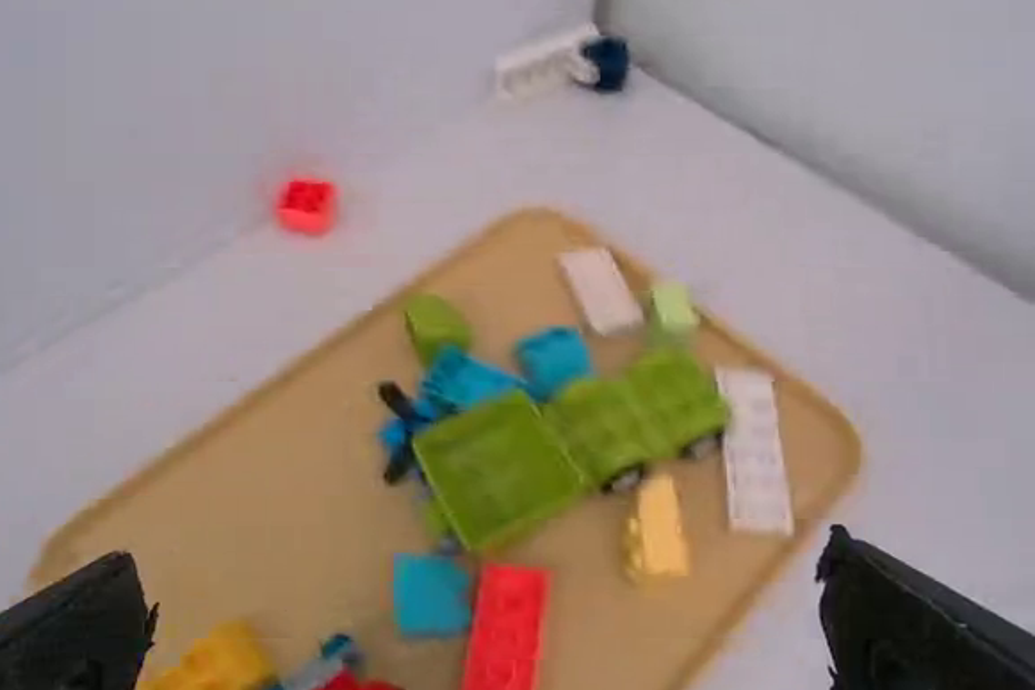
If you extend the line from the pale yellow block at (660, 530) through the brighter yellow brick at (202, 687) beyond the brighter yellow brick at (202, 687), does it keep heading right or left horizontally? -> Left.
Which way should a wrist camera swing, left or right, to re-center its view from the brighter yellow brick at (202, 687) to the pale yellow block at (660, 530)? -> Right.
